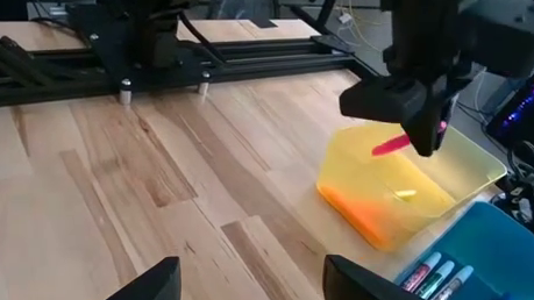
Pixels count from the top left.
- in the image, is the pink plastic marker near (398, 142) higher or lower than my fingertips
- higher
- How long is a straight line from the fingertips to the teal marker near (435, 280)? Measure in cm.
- 31.1 centimetres
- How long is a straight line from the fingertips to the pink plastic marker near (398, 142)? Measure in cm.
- 35.5 centimetres
